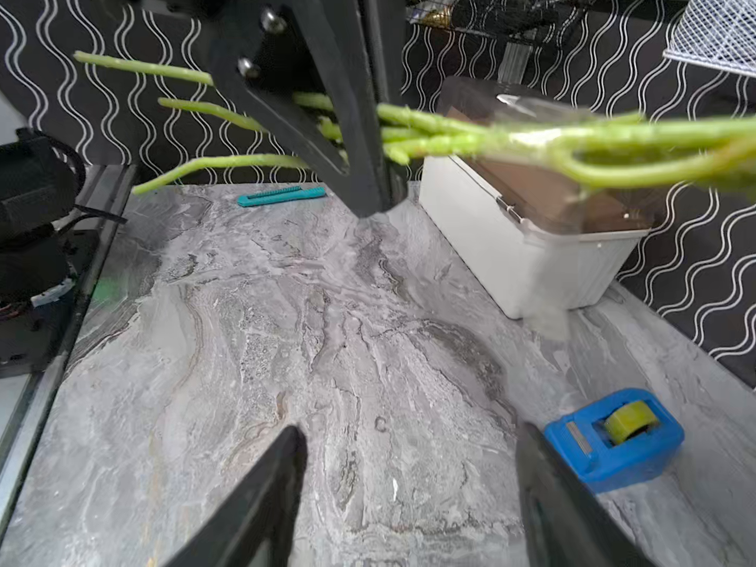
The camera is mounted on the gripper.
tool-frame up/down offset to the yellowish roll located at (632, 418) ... 173 mm down
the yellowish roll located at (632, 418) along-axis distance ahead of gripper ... 148 mm
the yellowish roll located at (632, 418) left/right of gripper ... right
